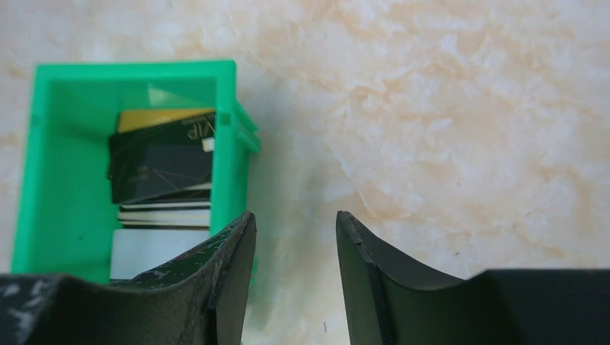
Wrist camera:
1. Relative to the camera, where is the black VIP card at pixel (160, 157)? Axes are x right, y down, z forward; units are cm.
[-10.2, -1.2, 21.8]
